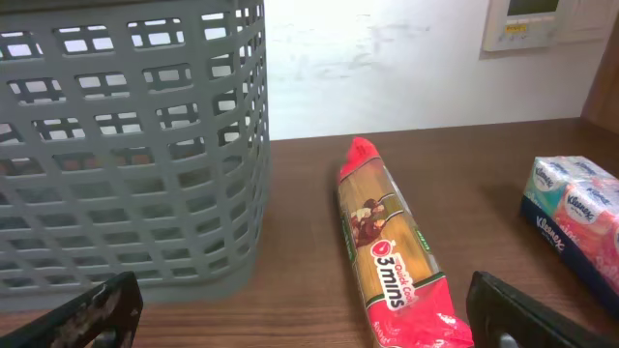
Relative to where the hand is now, is the tissue pack @ (575, 209) left or right? Answer in JSON.
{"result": "right"}
In this wrist-cam shot, is the red-ended spaghetti pack @ (393, 256) on the left or the right side of the fingers? Answer in JSON.
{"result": "right"}
The tissue pack @ (575, 209) — how far ahead of the fingertips along the approach axis? (Unit: mm) Answer in JSON.
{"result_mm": 177}
From the fingertips, how far forward (along the gripper axis) is the red-ended spaghetti pack @ (393, 256)? (Unit: mm) Answer in JSON.
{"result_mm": 146}
